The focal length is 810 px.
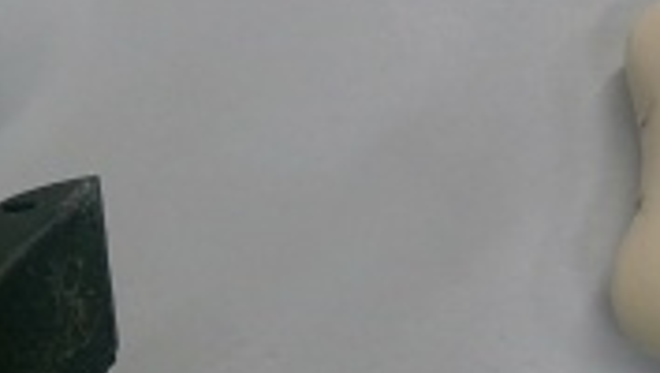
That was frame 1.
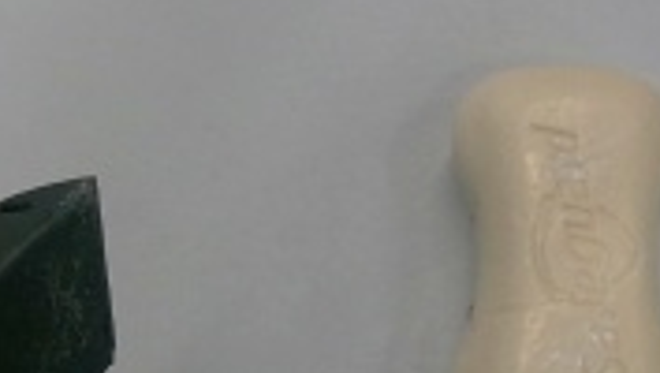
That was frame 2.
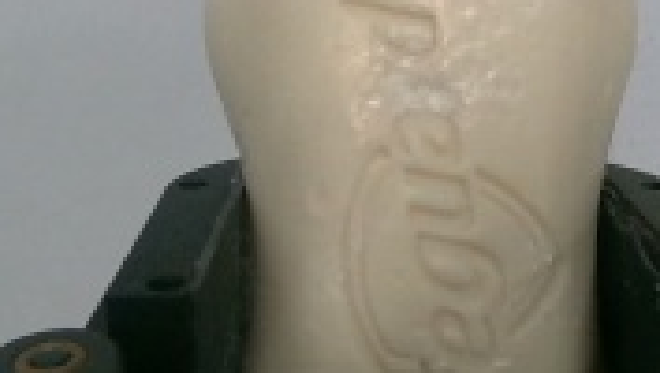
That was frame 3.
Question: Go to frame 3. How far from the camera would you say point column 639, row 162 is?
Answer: 16.9 centimeters

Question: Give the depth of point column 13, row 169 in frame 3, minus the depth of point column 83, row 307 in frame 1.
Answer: 6.9 centimeters

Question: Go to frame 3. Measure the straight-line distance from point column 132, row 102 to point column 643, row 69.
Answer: 10.8 centimeters

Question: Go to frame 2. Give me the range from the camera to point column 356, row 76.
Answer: 21.7 centimeters

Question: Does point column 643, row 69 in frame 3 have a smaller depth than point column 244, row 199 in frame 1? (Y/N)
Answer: Y

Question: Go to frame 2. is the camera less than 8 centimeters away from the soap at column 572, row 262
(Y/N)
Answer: N

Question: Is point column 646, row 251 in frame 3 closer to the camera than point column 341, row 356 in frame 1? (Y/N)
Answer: Y

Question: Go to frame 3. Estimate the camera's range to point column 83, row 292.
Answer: 16.2 centimeters

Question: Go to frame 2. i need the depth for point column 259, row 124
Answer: 21.5 centimeters

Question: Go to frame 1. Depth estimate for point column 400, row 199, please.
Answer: 20.8 centimeters

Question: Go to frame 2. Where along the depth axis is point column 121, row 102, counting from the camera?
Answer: 22.1 centimeters

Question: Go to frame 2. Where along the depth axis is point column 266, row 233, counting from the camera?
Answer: 20.6 centimeters

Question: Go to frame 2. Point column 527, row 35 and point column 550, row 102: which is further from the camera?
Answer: point column 527, row 35

